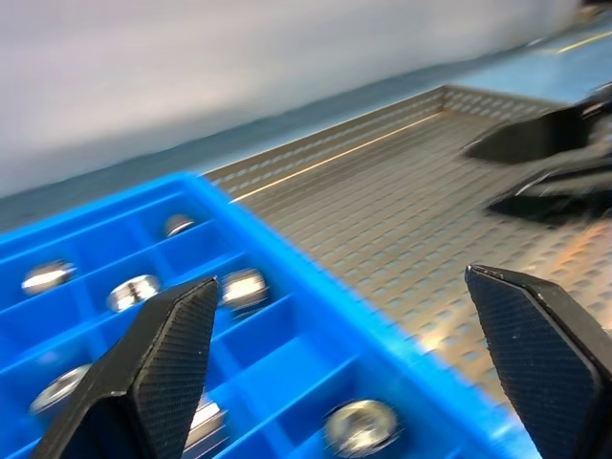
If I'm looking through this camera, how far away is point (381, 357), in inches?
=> 6.6 in
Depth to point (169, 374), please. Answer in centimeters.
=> 7.1 cm
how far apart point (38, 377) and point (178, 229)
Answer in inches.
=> 5.3 in
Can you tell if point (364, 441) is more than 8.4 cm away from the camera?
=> yes
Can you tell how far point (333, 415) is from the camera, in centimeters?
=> 18.2 cm
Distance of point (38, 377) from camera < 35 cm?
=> yes
